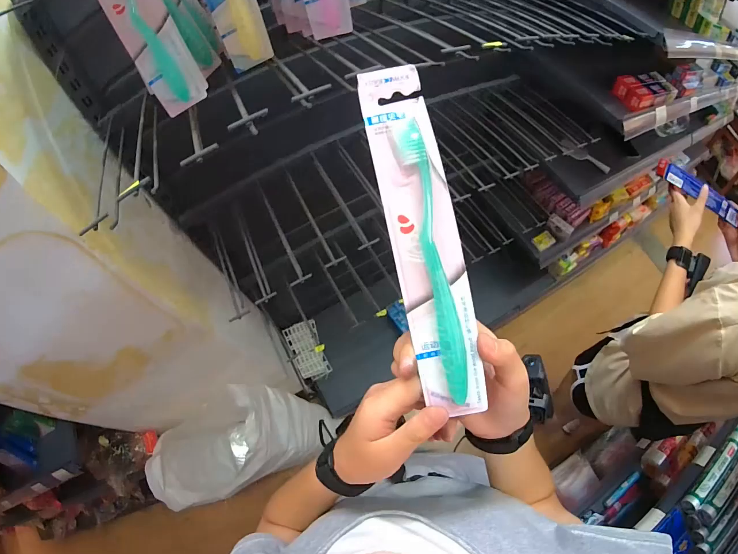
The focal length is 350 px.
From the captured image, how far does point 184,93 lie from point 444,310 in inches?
10.99

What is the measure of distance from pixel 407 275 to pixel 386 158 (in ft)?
0.240

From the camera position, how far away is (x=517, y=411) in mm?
232

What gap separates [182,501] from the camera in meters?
0.709

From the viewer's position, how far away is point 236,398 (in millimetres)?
746

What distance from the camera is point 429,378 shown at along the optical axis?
21.1 centimetres

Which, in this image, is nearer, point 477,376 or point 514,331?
point 477,376

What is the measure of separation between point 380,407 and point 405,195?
0.440 feet

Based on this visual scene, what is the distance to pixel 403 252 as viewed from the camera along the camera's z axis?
0.211 metres

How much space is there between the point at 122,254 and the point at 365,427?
1.385ft

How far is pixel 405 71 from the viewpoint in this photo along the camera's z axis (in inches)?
7.89

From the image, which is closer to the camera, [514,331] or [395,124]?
[395,124]

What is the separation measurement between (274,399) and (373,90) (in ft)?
3.011

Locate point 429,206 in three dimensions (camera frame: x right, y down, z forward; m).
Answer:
(0.034, -0.041, 0.197)

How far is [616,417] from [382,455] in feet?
2.137

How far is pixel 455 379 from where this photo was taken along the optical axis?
0.200 m

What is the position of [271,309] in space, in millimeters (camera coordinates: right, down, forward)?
(-351, 113, 1236)

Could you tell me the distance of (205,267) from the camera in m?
0.720

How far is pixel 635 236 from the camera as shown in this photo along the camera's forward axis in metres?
1.564

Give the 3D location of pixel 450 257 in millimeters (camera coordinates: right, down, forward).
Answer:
(48, -12, 204)
